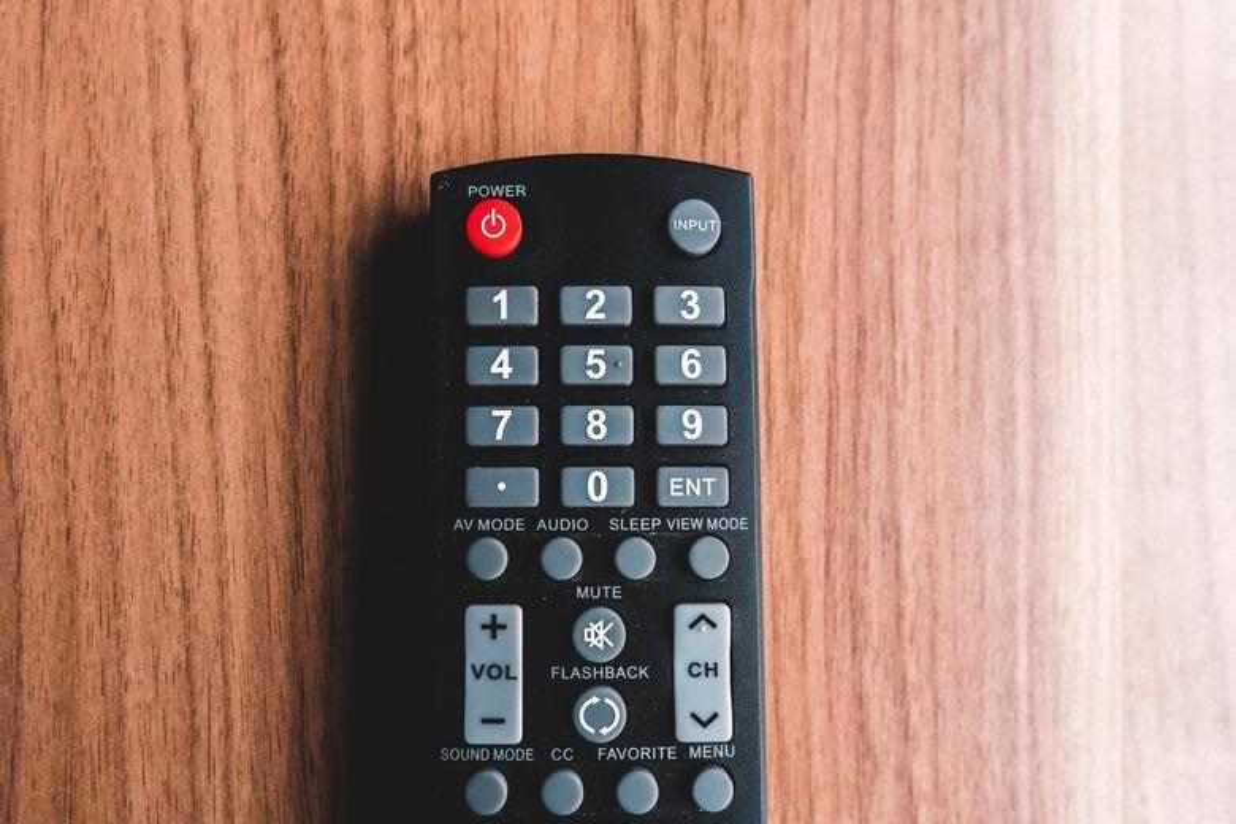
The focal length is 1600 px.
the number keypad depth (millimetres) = 231
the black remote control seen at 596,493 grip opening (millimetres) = 47
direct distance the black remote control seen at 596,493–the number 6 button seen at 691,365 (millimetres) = 23
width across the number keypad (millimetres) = 37
